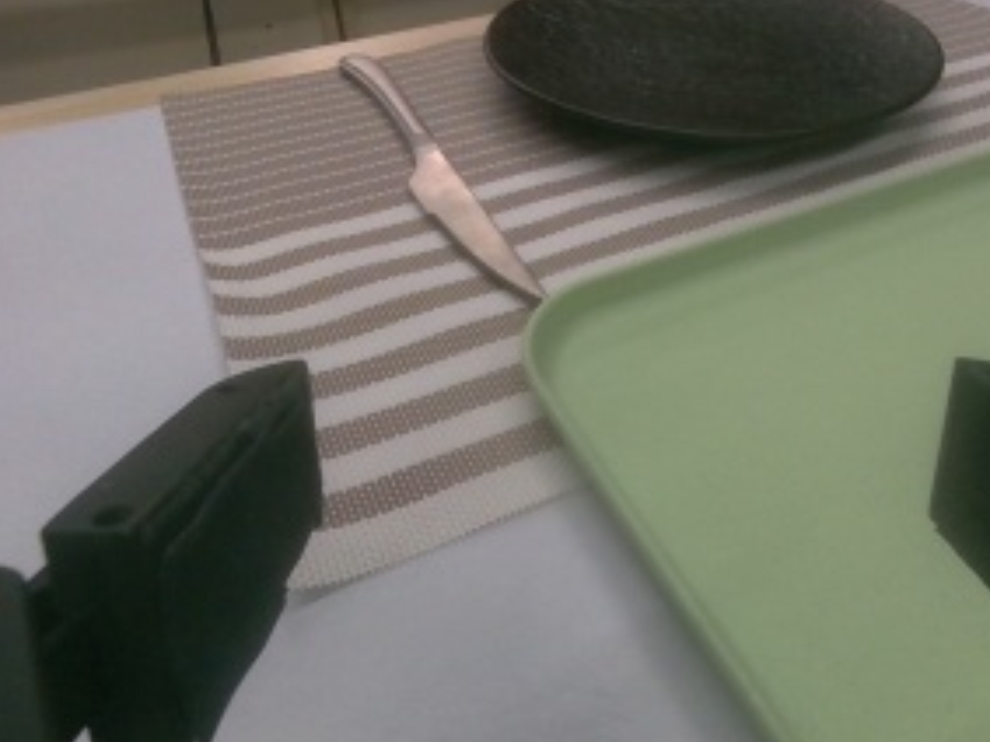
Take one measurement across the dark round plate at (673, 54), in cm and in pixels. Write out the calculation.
Actual size: about 20.2 cm
Edge pixels: (488, 54), (939, 54)
Size in the image = 939 - 488 = 451 px
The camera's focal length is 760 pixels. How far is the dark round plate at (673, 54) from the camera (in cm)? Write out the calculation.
Distance = focal length * actual size / size in the image = 760 * 20.2 / 451 = 34.0 cm
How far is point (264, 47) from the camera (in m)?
1.366
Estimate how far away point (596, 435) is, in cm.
20.1
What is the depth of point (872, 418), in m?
0.204
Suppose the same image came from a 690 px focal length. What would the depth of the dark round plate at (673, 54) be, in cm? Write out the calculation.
Distance = focal length * actual size / size in the image = 690 * 20.2 / 451 = 30.9 cm
